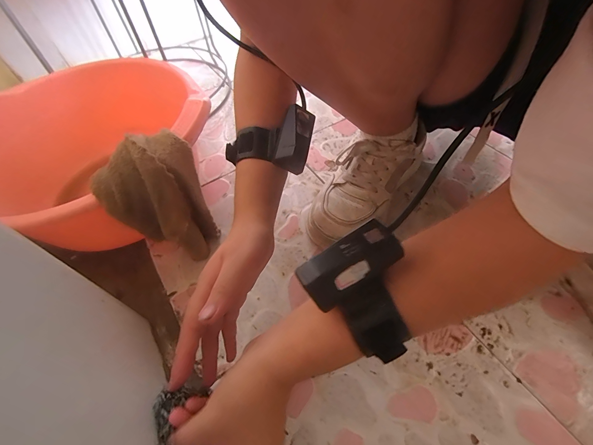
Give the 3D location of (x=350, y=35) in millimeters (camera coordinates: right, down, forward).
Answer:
(30, -106, 162)

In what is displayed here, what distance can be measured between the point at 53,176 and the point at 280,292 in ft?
1.471

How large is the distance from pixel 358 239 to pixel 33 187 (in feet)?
1.838

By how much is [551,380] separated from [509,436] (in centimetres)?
8.2

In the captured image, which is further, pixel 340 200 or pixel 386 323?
pixel 340 200

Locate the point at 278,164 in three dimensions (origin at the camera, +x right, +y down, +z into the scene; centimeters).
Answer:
(-1.8, -6.0, 29.4)

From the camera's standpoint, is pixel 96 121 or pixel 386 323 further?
pixel 96 121

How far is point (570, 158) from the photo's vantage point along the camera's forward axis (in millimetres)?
146

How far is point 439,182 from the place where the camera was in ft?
1.590

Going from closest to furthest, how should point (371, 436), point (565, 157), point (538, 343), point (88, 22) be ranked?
point (565, 157) → point (371, 436) → point (538, 343) → point (88, 22)

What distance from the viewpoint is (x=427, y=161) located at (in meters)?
0.516

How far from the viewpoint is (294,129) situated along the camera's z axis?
28.8 cm

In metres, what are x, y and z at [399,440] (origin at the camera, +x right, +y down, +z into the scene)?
(0.102, 0.217, 0.285)

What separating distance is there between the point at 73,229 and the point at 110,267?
0.083 m

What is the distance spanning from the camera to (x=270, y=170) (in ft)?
1.013

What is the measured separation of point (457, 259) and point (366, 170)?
22.6cm

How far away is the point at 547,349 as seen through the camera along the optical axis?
32.7 cm

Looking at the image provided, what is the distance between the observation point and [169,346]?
1.157 feet

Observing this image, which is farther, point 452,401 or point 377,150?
point 377,150

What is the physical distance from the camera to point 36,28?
0.668 m

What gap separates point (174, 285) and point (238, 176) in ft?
0.651

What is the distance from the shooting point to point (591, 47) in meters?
0.137

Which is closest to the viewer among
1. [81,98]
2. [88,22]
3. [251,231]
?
[251,231]
